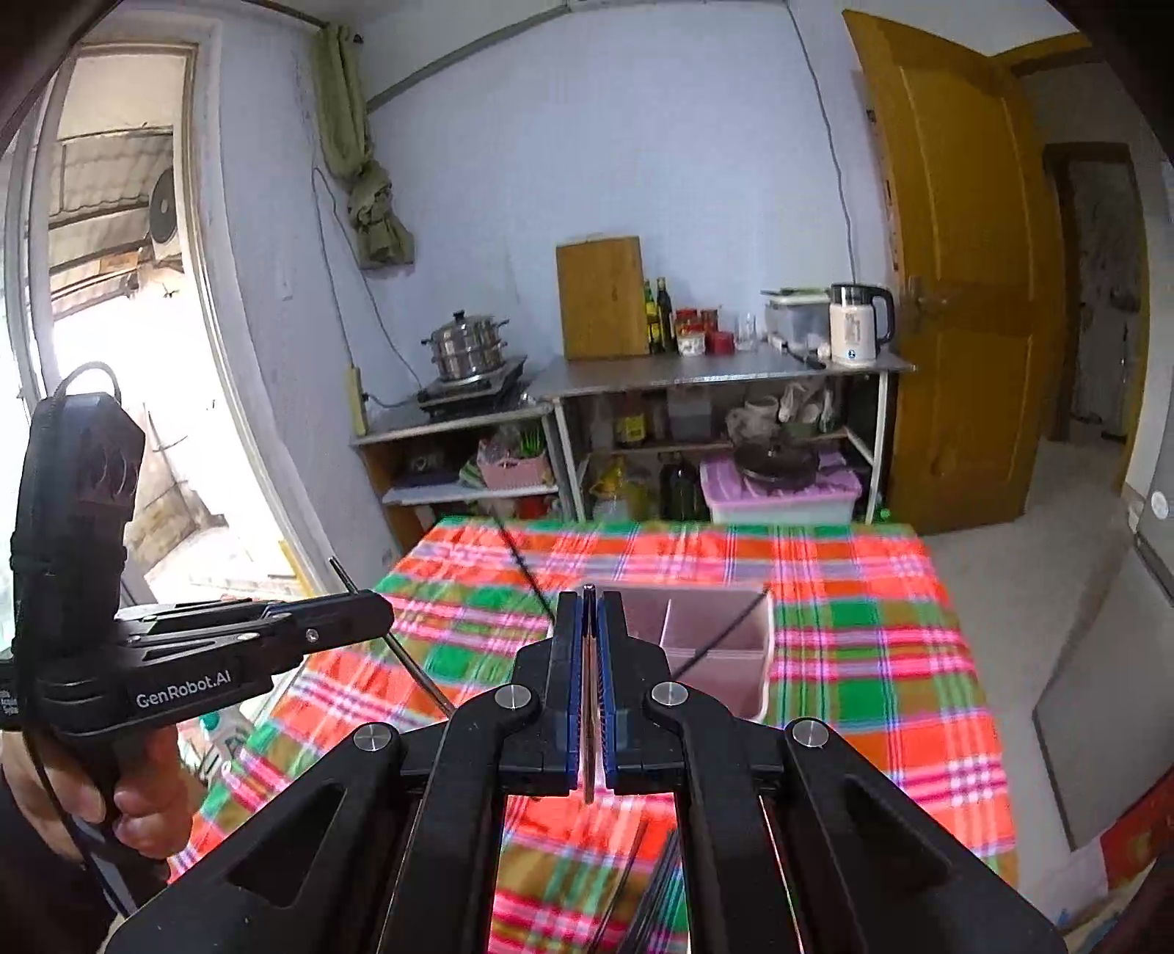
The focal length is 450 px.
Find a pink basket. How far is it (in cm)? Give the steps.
Location: (507, 475)
Edge pixels: (481, 474), (551, 470)
Size in the image = sqrt((551 - 481)**2 + (474 - 470)**2) = 70 px
Real size ~ 23.3 cm
Depth = focal length * real size / size in the image = 450 * 23.3 / 70 = 149.8 cm
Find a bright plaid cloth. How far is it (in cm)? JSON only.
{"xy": [870, 647], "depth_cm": 35.5}
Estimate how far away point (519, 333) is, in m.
1.684
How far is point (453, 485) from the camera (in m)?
1.539
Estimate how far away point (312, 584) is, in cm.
137.5
